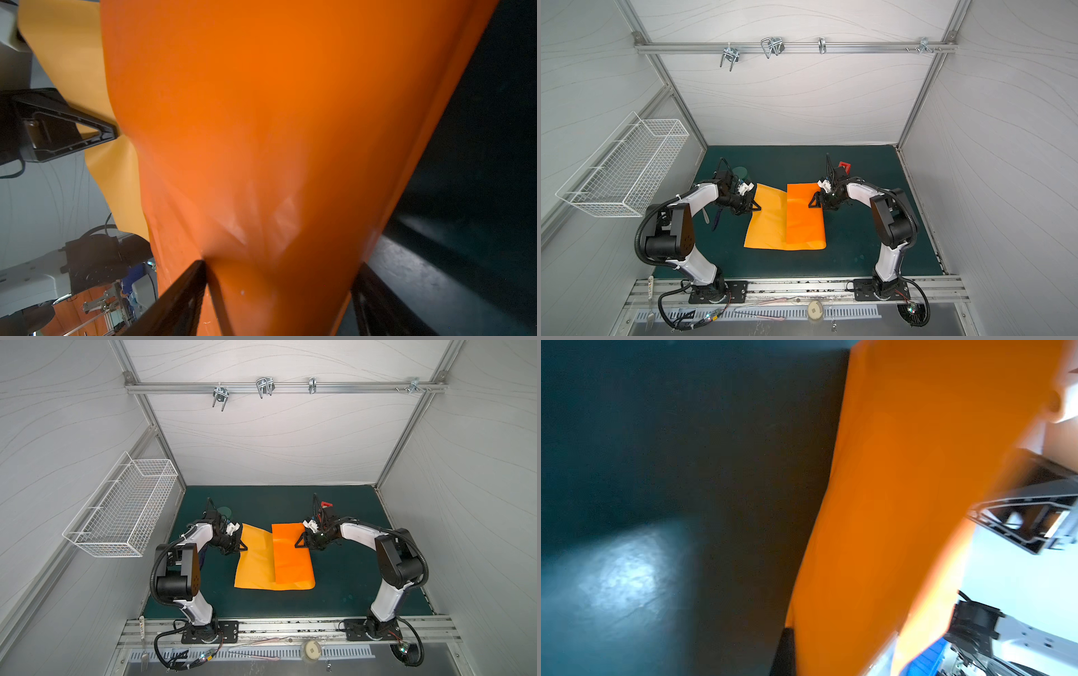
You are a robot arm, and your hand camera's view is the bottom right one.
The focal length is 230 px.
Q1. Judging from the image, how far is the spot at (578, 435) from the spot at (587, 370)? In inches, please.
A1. I'd say 0.8 in.

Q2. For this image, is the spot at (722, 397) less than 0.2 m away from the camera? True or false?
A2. true

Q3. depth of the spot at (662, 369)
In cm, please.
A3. Roughly 8.9 cm.

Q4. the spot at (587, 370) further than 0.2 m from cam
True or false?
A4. false

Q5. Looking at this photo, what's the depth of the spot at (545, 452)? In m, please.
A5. Roughly 0.071 m.

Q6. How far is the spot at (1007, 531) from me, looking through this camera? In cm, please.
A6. Approximately 24.4 cm.

